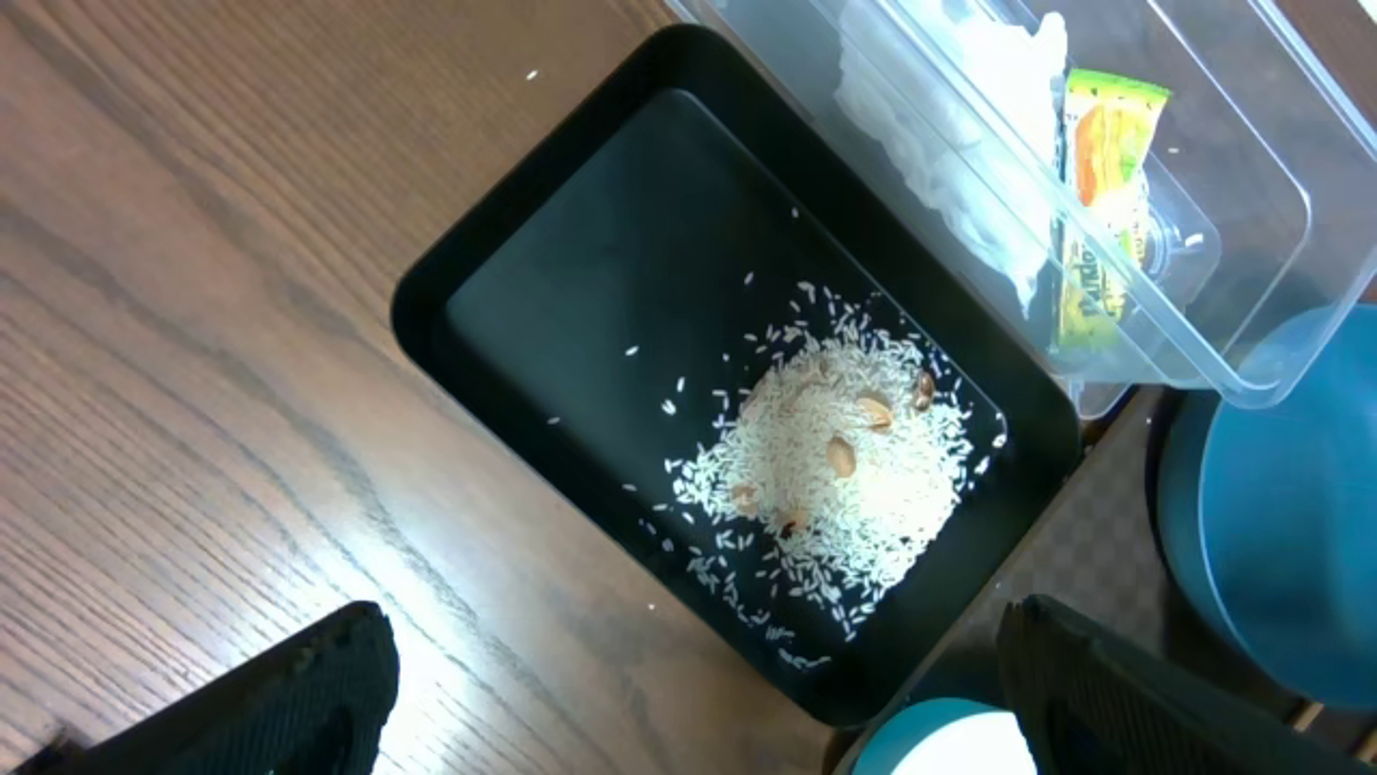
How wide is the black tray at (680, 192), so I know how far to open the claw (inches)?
I'd put it at 7.7 in.
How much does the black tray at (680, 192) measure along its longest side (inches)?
around 11.1 in
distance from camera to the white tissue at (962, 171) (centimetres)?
Its depth is about 31.0 cm.
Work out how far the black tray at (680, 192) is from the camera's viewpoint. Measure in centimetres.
Estimated at 33.2 cm.
